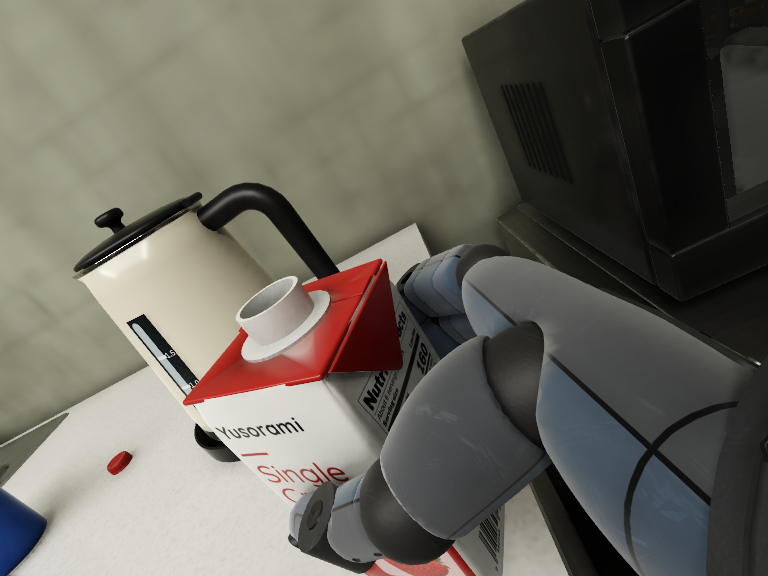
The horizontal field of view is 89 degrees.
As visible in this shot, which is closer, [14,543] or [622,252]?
[622,252]

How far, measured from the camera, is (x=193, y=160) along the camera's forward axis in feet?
2.011

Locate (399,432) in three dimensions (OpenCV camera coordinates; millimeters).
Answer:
(3, 30, 80)

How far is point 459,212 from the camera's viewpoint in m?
0.673

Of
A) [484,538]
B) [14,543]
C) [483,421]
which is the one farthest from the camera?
[14,543]

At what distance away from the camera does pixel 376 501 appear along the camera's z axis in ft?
0.264

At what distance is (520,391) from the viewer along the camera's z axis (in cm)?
6.7

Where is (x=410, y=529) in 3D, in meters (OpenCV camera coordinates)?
(0.005, 0.048, 0.077)

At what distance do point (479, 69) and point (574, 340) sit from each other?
1.814 ft

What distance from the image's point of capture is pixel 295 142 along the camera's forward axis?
23.99 inches

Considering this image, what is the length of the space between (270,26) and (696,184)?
547mm

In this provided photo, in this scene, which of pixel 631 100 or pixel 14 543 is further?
pixel 14 543

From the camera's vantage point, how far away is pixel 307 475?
11.7cm

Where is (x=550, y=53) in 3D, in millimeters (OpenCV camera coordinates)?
(139, -195, 324)

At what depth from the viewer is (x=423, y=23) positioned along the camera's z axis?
0.550m

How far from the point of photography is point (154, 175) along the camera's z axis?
0.620 meters

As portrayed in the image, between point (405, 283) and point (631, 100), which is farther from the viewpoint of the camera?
point (631, 100)

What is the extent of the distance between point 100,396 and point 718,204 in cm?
97.9

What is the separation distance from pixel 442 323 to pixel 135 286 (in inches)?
10.75

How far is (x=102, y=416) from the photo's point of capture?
66.6 cm

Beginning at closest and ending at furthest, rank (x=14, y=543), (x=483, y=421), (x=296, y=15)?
(x=483, y=421)
(x=14, y=543)
(x=296, y=15)

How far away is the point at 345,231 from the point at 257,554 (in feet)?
1.627

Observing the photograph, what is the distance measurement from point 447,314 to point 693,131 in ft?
0.812
